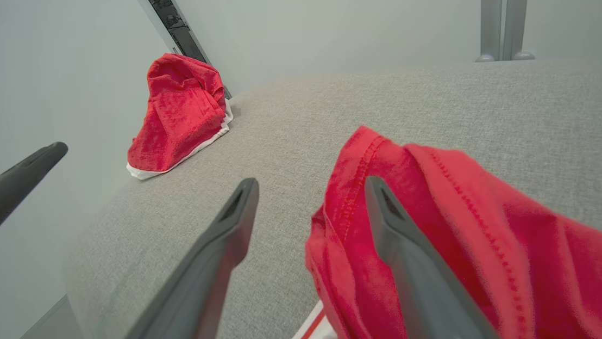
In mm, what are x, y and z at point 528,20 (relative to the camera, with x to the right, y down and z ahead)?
(439, -286, 492)

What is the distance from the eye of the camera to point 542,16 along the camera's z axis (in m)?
0.475

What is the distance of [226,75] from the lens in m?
1.129

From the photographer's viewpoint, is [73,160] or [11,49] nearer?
[11,49]

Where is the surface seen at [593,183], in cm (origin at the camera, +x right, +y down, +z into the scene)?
(18.1, 0.9, 15.8)

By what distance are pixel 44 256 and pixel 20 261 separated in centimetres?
5.0

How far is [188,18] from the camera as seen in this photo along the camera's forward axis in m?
1.011

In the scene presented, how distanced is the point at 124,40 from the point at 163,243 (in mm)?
731

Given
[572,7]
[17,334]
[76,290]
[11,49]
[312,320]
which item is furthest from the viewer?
[17,334]

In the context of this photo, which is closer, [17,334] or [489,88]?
[489,88]

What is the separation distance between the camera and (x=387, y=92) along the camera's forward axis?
1.102ft

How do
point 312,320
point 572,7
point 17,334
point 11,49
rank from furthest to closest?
point 17,334, point 11,49, point 572,7, point 312,320

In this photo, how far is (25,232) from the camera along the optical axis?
67.8cm

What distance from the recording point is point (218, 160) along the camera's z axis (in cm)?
36.9

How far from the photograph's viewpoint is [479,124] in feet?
0.758

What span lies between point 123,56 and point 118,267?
697 mm

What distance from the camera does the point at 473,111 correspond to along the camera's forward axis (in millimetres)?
248

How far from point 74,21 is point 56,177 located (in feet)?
1.348

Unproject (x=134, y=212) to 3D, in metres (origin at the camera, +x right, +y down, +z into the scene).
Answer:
(-0.227, 0.059, 0.368)

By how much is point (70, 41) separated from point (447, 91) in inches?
34.51

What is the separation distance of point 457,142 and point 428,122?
0.138 feet

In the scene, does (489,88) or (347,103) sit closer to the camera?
(489,88)

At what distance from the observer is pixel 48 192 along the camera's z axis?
0.697m
